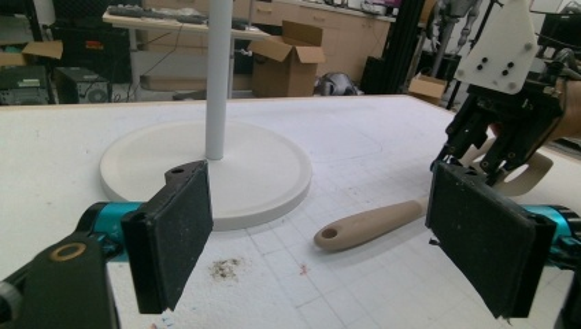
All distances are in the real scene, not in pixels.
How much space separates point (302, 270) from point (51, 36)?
286.2cm

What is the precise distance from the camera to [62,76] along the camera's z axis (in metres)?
1.402

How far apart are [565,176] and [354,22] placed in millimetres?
2959

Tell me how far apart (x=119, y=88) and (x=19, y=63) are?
0.560 m

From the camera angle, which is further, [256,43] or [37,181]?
[256,43]

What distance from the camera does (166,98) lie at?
89.19 inches

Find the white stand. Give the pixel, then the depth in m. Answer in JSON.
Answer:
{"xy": [245, 177], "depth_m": 0.286}

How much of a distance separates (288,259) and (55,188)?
20.5 cm

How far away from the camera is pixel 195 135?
13.68 inches

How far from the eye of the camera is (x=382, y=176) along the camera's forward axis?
0.353 meters

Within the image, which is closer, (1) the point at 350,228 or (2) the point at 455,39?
(1) the point at 350,228

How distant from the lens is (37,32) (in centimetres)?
218.0

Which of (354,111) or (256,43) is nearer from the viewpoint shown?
(354,111)

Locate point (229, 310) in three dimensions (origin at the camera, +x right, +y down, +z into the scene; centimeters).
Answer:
(-3.5, 8.7, 17.4)

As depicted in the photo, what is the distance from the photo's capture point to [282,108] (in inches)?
20.33

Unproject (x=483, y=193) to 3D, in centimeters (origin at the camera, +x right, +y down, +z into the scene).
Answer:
(5.0, 0.8, 7.6)

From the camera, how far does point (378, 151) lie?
0.417 metres

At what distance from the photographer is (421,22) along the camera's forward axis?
3.400m
